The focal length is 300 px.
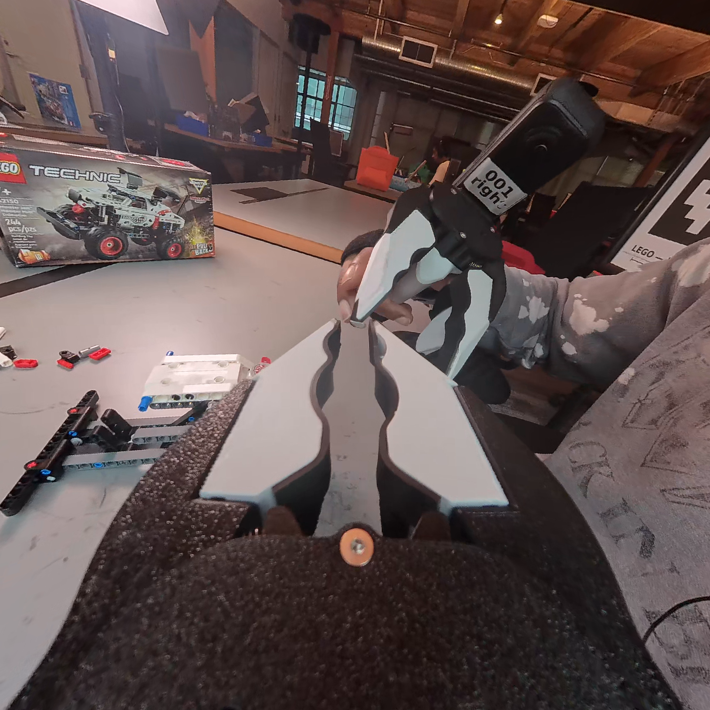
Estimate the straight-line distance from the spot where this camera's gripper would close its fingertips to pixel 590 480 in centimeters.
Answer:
23.0

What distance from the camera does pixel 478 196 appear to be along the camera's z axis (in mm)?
233

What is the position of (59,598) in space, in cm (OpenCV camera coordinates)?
(-15.9, 13.1, 16.0)

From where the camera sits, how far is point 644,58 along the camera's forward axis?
14.036 ft

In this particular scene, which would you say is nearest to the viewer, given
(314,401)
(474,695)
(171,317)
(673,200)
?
(474,695)

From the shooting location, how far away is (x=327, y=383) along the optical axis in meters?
0.107

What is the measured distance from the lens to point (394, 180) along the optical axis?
286.7cm

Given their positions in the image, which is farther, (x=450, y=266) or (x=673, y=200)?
(x=673, y=200)

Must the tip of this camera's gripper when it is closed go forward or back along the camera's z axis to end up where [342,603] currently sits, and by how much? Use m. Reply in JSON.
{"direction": "back", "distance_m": 0.108}

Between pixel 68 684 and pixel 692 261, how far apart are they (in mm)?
427

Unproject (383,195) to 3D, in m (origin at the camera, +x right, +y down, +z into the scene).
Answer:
(0.238, -1.330, 2.477)

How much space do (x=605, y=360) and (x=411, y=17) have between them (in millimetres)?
7334

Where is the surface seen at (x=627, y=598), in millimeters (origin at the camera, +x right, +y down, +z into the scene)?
(163, 145, 178)

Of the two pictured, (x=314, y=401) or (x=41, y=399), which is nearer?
(x=314, y=401)

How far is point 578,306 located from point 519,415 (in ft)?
4.790

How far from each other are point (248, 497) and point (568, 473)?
28.8 centimetres

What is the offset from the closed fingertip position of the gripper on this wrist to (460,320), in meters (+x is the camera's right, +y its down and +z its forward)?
(0.066, -0.007, 0.035)

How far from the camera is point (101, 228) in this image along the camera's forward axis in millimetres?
430

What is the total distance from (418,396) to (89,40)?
2.750 feet

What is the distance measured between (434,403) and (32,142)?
0.576 meters

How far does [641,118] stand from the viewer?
187.24 inches

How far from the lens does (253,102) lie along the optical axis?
2943mm

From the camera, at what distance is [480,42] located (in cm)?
495.4

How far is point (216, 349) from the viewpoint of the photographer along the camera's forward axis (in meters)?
0.357

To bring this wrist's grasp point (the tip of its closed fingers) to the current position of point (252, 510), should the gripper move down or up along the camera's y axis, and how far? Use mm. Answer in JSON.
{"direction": "down", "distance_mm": 47}

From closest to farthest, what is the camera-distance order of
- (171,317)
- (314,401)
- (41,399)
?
(314,401)
(41,399)
(171,317)
